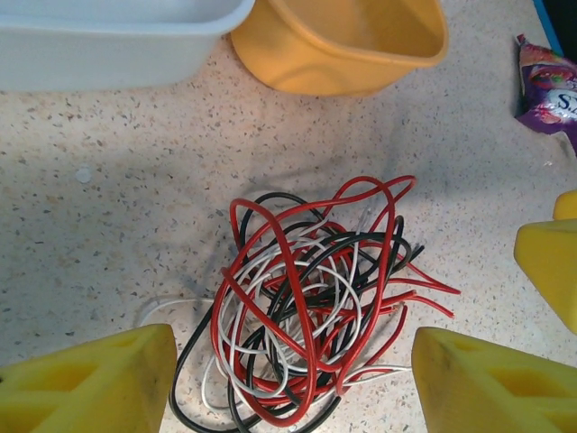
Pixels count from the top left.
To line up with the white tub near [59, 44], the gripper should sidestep left.
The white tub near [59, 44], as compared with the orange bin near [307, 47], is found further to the left in the image.
